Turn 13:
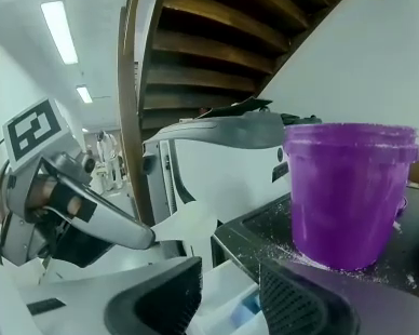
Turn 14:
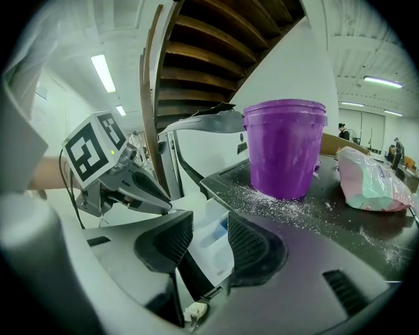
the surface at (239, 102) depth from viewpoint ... 145.4cm.
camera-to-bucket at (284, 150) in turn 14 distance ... 12.7cm.
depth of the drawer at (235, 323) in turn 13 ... 15.2cm.
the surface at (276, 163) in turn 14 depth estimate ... 14.5cm.
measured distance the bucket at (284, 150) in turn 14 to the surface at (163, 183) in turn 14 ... 165.1cm.
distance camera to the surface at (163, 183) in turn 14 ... 149.3cm.
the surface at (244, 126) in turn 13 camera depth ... 49.7cm.
